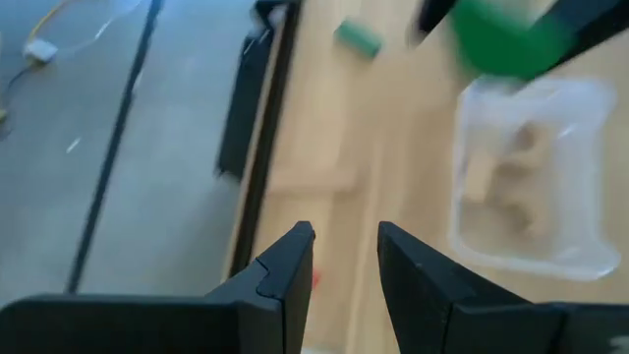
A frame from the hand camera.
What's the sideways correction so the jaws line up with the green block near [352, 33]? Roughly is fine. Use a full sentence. The lateral offset of the green block near [352, 33] from the gripper fingertips is 4 cm to the right.
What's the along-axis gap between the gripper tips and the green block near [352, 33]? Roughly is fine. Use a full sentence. The axial distance from the jaws to the green block near [352, 33] is 43 cm.
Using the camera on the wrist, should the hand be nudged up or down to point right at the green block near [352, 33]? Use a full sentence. In this camera frame, the fingers aim at the green block near [352, 33] once they move up.
